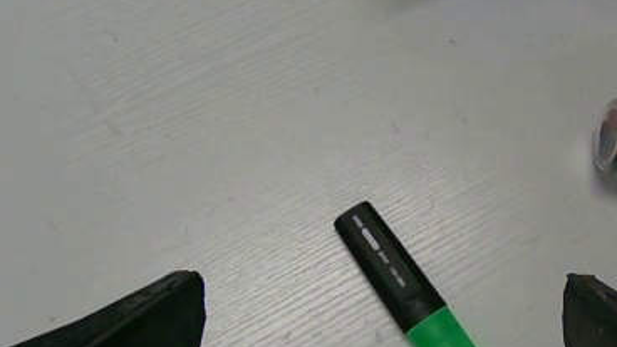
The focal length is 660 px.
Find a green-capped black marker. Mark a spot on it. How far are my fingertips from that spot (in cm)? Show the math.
Where the fingertips would meet: at (379, 288), depth ≈ 14.9 cm
Green-capped black marker: at (406, 292), depth ≈ 34.6 cm
Ahead = object depth − fingertip depth = 34.6 − 14.9 = 19.7 cm
Right of the fingertips ≈ 0.7 cm
Down from the fingertips ≈ 2.4 cm
Total distance = √(ahead² + right² + down²) = √(19.7² + 0.7² + 2.4²) = 19.9 cm
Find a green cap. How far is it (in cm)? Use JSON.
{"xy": [440, 341], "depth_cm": 33.8}
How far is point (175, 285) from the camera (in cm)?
13.3
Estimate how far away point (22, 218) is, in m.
0.36
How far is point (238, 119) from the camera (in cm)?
38.6
